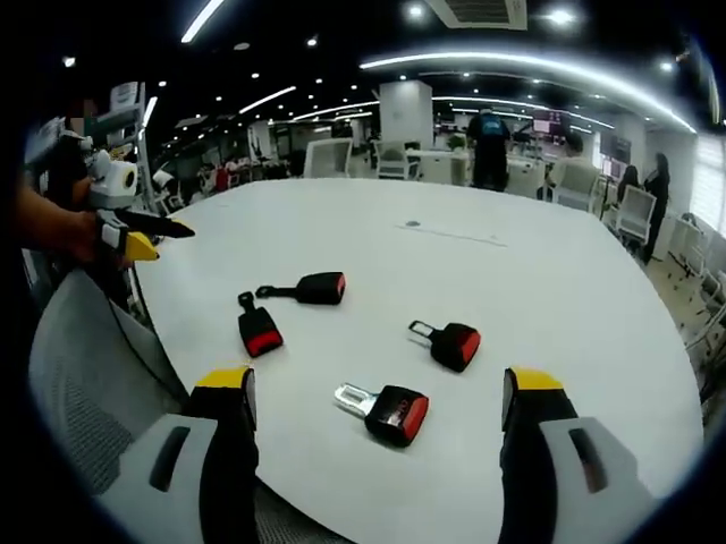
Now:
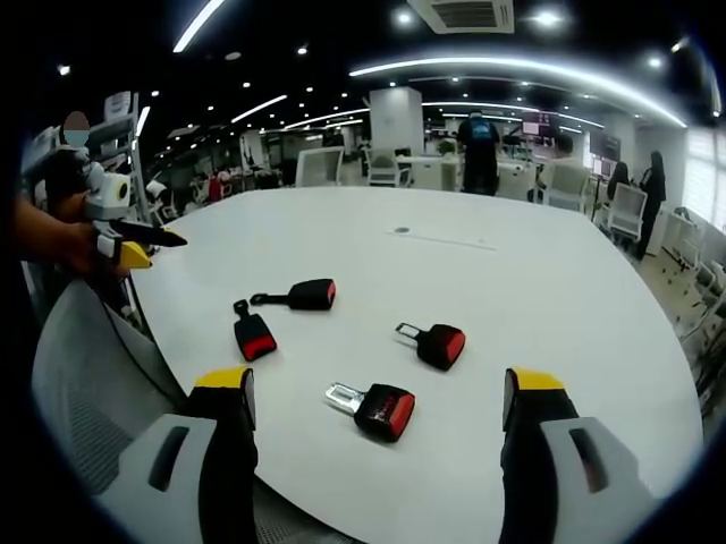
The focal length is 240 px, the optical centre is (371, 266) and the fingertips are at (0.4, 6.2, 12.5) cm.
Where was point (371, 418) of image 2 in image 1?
[383, 421]
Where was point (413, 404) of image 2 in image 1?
[427, 407]
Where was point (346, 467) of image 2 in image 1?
[355, 472]
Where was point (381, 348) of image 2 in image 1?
[393, 346]
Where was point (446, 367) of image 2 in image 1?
[460, 368]
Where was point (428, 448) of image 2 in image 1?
[440, 452]
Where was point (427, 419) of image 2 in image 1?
[439, 423]
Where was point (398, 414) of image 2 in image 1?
[412, 418]
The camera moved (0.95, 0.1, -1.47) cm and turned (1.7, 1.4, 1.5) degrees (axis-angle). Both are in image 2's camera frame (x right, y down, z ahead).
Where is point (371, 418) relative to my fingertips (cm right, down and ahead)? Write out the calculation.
Match in image 1: (383, 421)
Lens distortion: too large to triangulate
Depth ≈ 18.6 cm
Right of the camera ≈ 0.0 cm
Down from the camera ≈ 13.8 cm
Offset = (right, down, depth) − fingertips = (0.0, 13.8, 18.6) − (0.4, 6.2, 12.5) = (-0.4, 7.6, 6.1) cm
Between the fingers? no
